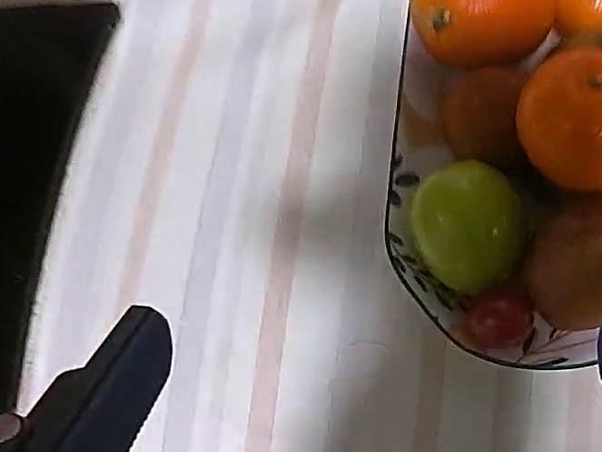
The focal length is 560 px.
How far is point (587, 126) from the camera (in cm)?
21.0
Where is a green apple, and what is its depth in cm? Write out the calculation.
Location: (466, 214)
Edges: (441, 169), (497, 282)
Span in pixels = sqrt((497 - 441)**2 + (282 - 169)**2) = 126 px
Real span ~ 5.6 cm
Distance = focal length * real span / span in pixels = 560 * 5.6 / 126 = 24.9 cm
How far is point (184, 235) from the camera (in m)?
0.293
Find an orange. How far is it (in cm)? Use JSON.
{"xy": [587, 115], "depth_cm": 21.0}
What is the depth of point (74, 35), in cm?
34.5
